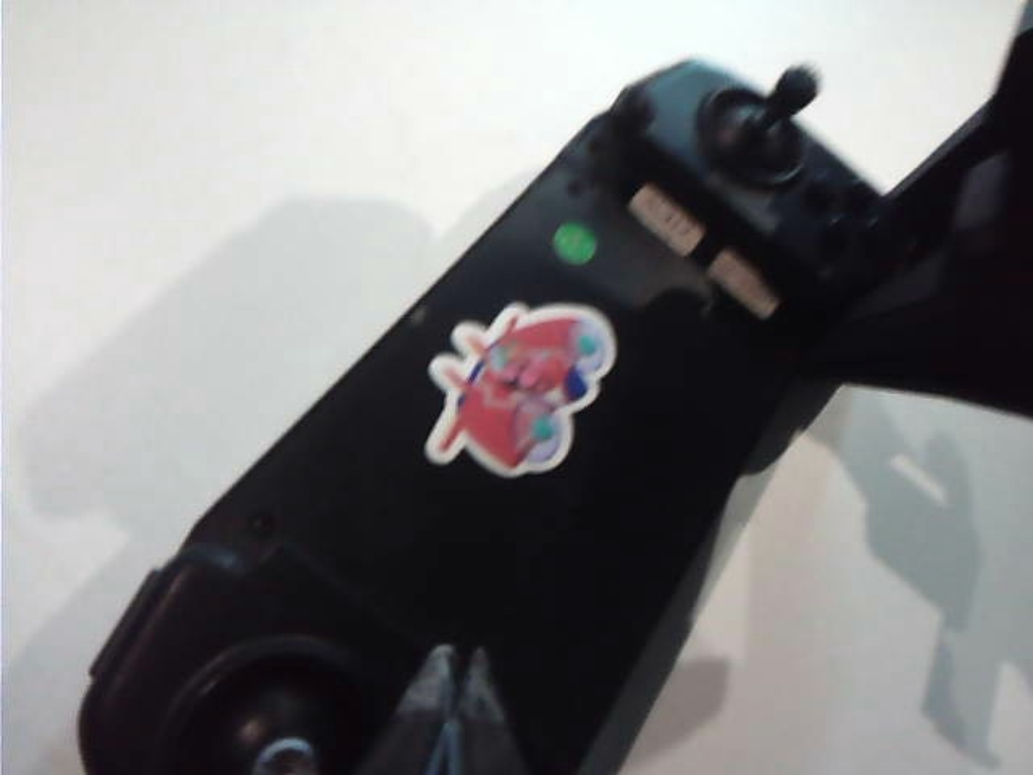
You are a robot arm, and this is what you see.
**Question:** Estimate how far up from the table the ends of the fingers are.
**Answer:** 6.5cm

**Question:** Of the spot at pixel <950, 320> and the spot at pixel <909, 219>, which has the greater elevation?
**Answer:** the spot at pixel <950, 320>

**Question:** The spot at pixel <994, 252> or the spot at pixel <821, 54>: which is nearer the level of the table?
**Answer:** the spot at pixel <821, 54>

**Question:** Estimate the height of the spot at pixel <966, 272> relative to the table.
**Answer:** 7.3cm

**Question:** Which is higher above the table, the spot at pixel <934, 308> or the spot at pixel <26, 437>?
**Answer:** the spot at pixel <934, 308>

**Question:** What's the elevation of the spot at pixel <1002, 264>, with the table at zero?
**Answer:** 8.1cm

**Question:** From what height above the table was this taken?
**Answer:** 16.3cm

